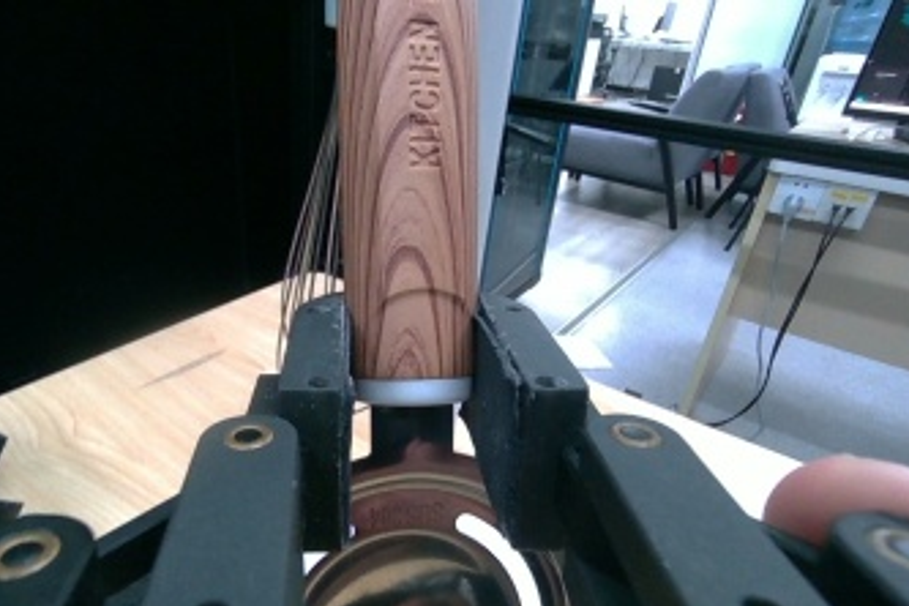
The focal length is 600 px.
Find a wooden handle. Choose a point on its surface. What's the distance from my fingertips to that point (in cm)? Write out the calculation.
Where the fingertips would meet: pixel (421, 361), depth ~ 11.2 cm
Wooden handle: pixel (408, 39), depth ~ 9.2 cm
Ahead = object depth - fingertip depth = 9.2 - 11.2 = -2.0 cm
Right of the fingertips ~ -0.4 cm
Down from the fingertips ~ -5.1 cm
Total distance = sqrt(ahead**2 + right**2 + down**2) = sqrt((-2.0)**2 + (-0.4)**2 + (-5.1)**2) = 5.5 cm
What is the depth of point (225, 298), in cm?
155.7
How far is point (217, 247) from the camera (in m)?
1.473
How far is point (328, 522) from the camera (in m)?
0.077
